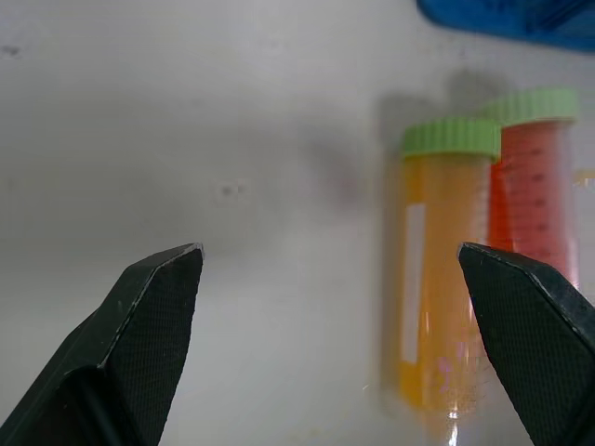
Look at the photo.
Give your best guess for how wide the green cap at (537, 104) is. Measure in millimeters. 12 millimeters.
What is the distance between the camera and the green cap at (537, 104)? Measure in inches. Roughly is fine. 5 inches.
